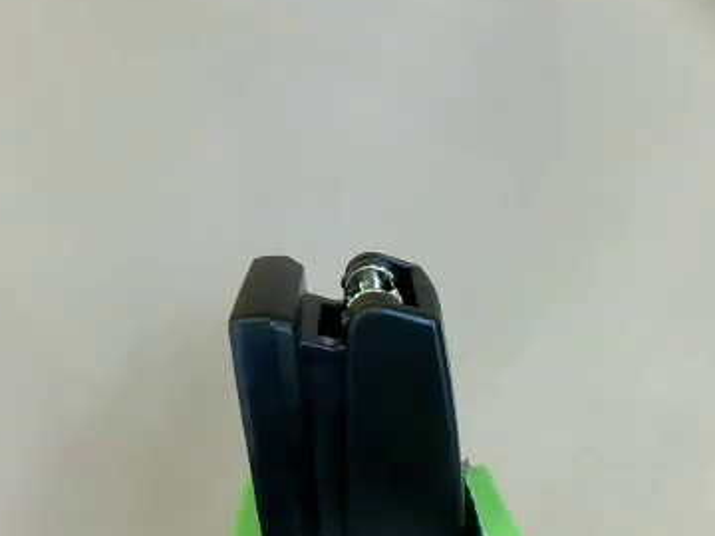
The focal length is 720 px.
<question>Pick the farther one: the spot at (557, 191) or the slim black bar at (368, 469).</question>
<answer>The spot at (557, 191)</answer>
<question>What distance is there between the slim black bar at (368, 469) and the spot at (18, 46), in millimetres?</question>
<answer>219mm</answer>
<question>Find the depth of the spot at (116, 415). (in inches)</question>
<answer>9.8in</answer>
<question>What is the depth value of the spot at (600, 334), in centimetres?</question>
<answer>29.4cm</answer>
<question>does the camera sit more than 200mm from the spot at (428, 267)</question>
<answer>Yes</answer>
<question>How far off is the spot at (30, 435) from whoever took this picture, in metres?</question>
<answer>0.241m</answer>
